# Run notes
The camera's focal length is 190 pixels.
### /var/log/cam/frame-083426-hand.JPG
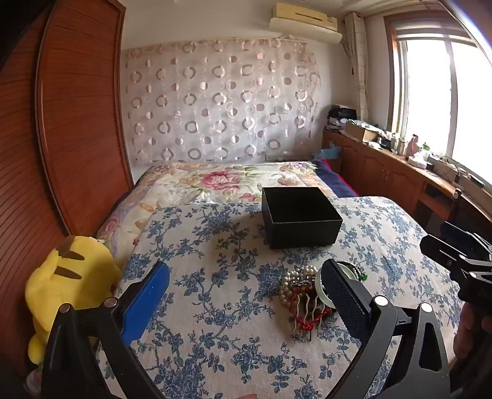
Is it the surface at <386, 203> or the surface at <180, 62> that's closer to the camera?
The surface at <386, 203>.
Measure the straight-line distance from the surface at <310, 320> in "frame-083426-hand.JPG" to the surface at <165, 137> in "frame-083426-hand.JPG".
7.3 feet.
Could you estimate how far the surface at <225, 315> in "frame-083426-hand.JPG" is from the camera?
0.7 feet.
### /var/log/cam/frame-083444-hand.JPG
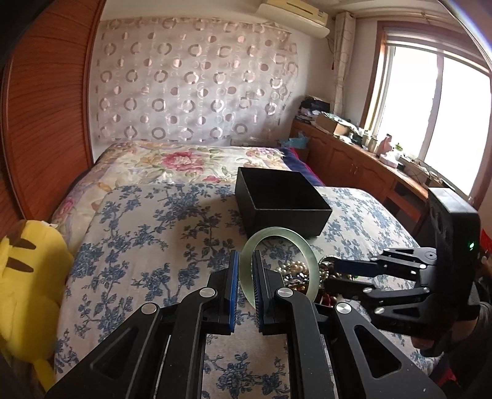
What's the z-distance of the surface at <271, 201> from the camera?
1.2 feet.
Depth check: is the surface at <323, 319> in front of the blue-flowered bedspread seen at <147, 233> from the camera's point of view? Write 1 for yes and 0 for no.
1
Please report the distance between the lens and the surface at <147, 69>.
4.4 feet.
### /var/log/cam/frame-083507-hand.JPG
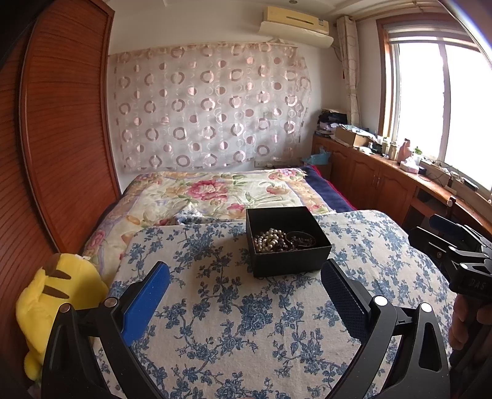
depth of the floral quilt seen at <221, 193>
3.9 feet.
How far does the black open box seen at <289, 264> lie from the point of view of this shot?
0.9 feet.
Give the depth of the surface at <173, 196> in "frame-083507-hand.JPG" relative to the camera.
3.8 feet.
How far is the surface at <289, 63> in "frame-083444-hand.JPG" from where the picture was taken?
5.5 feet.
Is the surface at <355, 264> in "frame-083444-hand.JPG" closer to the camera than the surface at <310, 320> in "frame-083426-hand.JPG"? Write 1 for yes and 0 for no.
1
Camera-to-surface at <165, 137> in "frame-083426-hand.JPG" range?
6.3 feet.
